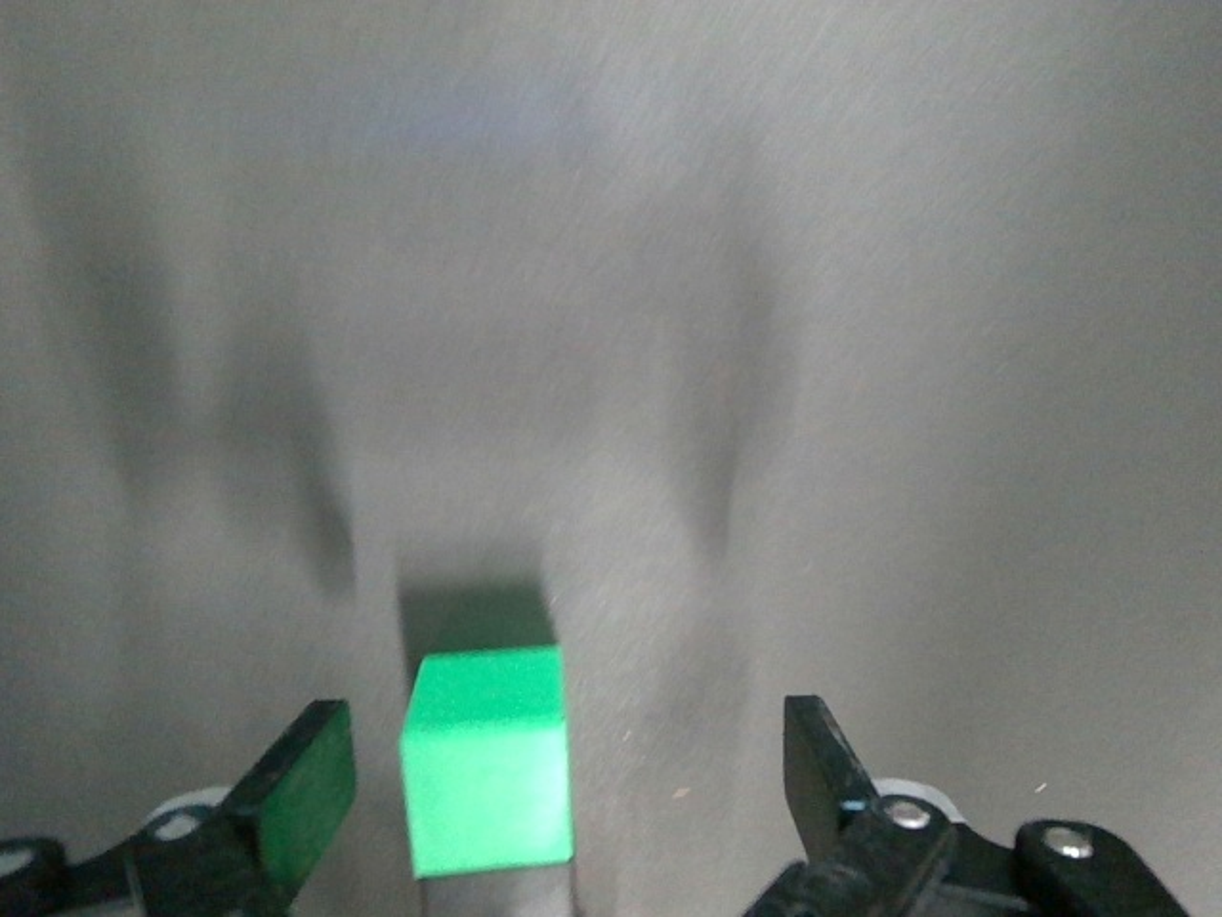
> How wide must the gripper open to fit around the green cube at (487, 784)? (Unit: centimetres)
Roughly 4 cm
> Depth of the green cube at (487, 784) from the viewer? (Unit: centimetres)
Roughly 16 cm
